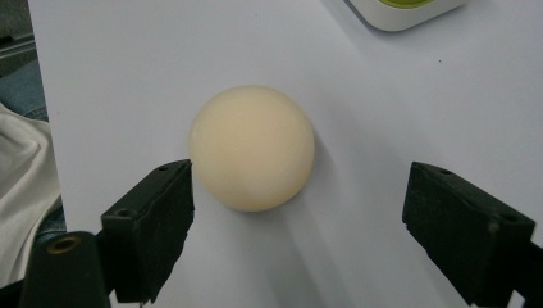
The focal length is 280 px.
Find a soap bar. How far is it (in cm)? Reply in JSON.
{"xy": [251, 148], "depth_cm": 13.0}
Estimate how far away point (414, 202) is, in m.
0.091
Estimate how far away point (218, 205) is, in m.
0.159
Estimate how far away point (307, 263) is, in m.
0.147
